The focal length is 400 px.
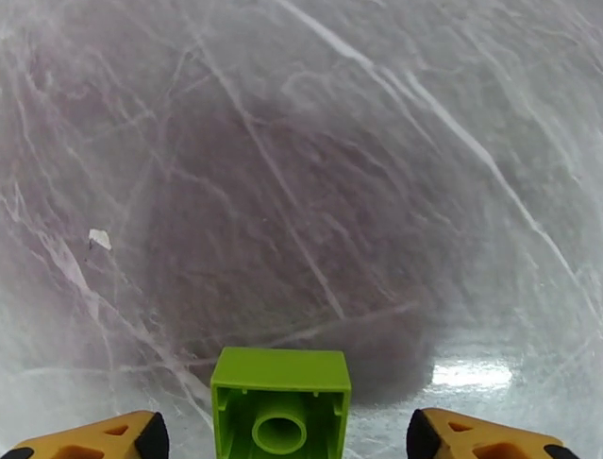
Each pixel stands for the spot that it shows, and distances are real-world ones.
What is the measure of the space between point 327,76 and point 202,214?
0.156ft

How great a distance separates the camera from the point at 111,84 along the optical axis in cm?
9.3

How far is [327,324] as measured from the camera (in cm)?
10.4

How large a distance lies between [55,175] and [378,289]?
9.8cm

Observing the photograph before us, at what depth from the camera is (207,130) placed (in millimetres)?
96

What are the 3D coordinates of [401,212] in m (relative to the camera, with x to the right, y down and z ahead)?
(0.026, -0.005, 0.100)

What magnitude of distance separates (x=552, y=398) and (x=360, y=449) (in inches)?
2.91

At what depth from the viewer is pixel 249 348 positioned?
0.102m

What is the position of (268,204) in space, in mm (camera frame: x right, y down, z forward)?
(-8, -6, 99)

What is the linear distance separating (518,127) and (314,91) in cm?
5.8

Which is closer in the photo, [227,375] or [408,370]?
[227,375]

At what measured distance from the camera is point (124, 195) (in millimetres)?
98

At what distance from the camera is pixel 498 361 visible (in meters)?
0.107

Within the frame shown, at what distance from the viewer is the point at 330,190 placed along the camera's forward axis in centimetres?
9.9

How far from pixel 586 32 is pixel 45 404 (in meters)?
0.231

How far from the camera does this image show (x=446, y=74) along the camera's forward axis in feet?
0.307

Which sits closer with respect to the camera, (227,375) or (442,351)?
(227,375)

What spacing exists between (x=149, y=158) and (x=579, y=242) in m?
0.131

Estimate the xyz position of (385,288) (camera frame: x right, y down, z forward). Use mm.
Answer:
(22, 16, 103)

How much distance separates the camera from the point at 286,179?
98mm
